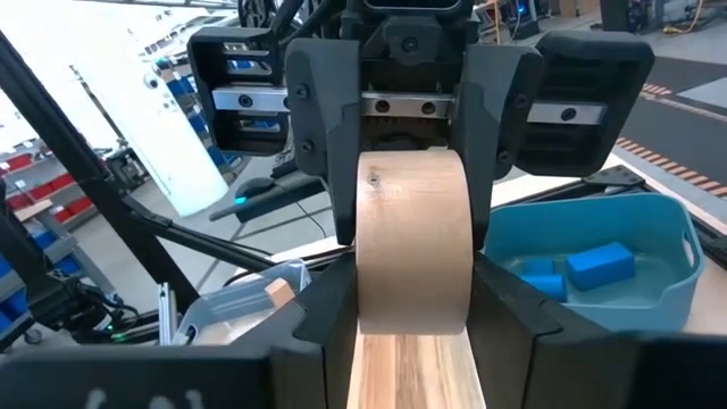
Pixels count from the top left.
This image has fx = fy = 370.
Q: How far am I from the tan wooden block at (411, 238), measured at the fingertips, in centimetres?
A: 1.5 centimeters
